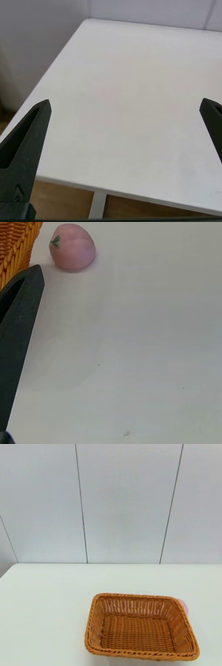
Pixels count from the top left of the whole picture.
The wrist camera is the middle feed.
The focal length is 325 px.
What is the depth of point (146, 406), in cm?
27.5
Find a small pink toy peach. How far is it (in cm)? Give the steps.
Pixel: (72, 247)
Opposite edges: (64, 224), (80, 271)
Size in the image = sqrt((80 - 64)**2 + (271 - 224)**2) = 50 px
True size ~ 6.5 cm
Distance from the camera = focal length * true size / size in the image = 325 * 6.5 / 50 = 42.2 cm
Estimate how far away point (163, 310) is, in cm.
36.8
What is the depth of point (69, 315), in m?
0.36
